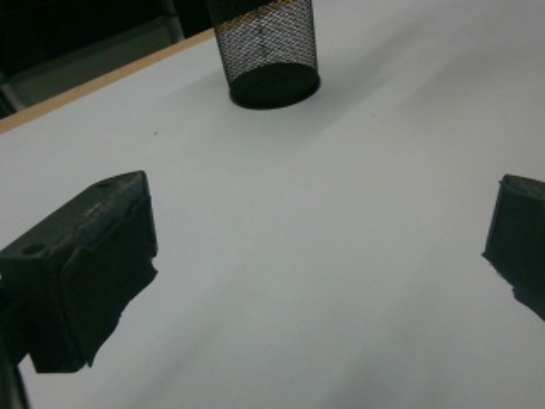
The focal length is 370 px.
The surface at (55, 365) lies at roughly 7 centimetres from the camera.
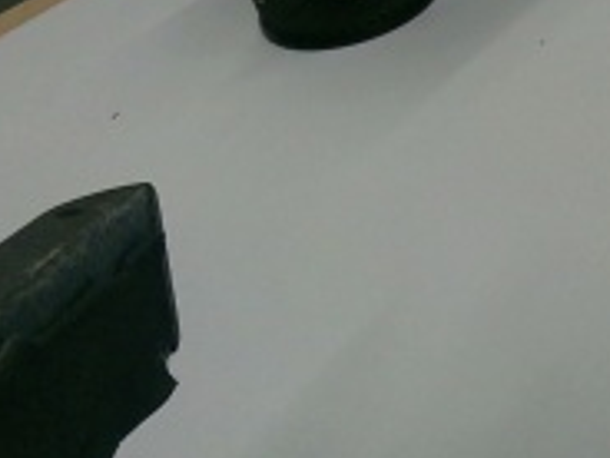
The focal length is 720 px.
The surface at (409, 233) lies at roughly 21 centimetres from the camera.
